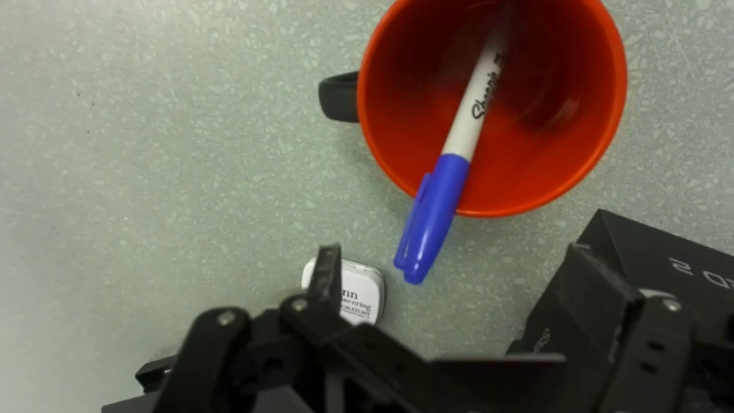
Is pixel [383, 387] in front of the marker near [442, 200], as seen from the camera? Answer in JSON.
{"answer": true}
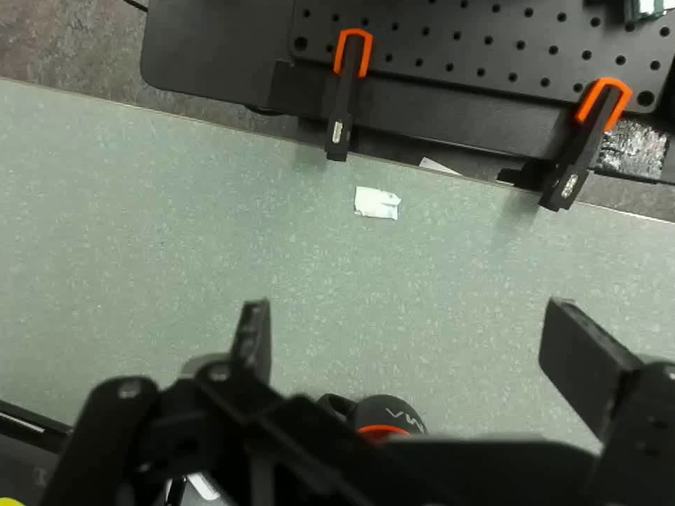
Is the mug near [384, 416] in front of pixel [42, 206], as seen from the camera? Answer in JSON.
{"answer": true}
